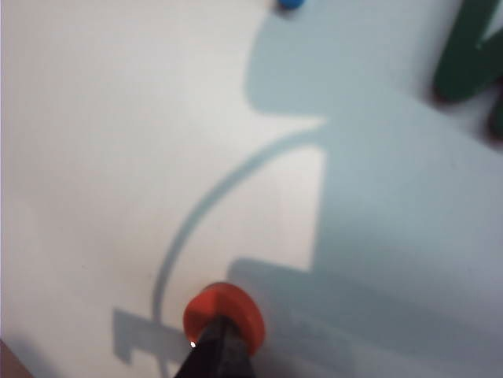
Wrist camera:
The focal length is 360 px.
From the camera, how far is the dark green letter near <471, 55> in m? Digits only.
0.064
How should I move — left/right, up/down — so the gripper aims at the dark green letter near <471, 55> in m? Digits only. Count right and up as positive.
[0.047, 0.068]
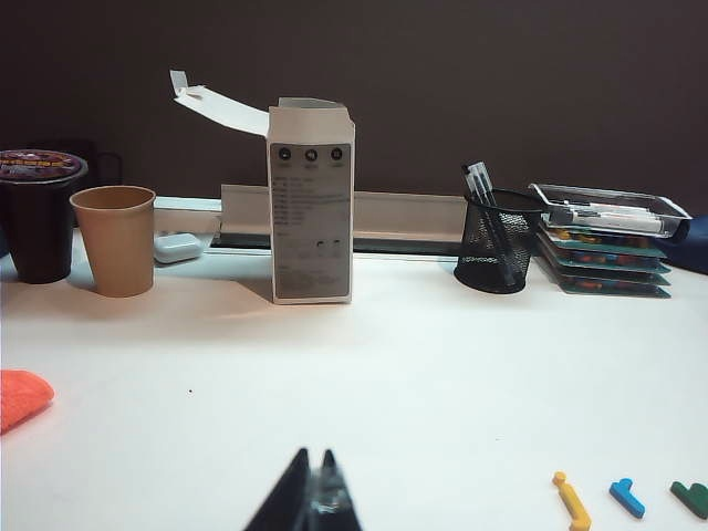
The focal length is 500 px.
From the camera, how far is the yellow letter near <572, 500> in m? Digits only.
0.304
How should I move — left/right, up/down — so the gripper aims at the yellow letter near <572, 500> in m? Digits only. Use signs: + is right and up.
[0.134, -0.191]
